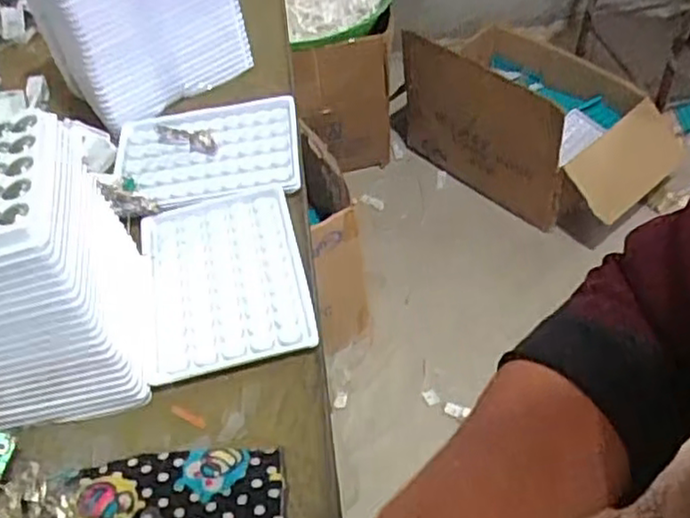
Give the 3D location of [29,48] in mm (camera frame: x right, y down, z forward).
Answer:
(-284, -190, 627)

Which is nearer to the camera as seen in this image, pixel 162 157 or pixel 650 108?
pixel 162 157

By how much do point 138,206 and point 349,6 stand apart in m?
1.027

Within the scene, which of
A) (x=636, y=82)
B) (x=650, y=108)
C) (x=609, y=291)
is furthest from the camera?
(x=636, y=82)

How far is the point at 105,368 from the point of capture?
1.146 ft

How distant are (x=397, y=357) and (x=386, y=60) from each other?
1.950 feet

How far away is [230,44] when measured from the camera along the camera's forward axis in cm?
55.0

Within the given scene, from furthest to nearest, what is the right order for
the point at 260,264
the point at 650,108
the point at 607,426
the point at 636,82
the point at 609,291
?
the point at 636,82
the point at 650,108
the point at 260,264
the point at 609,291
the point at 607,426

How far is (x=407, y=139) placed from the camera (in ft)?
5.176

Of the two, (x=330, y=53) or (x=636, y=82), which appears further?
(x=636, y=82)

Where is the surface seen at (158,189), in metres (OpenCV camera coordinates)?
(-0.126, -0.047, 0.472)

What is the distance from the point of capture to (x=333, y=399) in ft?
3.763

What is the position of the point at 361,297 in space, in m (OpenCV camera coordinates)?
(0.027, 0.064, 1.148)

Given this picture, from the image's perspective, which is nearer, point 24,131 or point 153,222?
point 24,131

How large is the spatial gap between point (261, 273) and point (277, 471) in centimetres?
12.4

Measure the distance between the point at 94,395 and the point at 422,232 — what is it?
1.040 meters

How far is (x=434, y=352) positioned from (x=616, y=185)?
1.526 feet

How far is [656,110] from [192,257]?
1151 millimetres

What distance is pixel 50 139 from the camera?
13.01 inches

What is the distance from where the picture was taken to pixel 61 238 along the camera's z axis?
30.4 centimetres

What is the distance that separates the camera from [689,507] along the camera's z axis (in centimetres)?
37.7

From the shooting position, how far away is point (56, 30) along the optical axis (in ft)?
1.602

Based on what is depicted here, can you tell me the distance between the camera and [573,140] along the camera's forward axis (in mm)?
1231
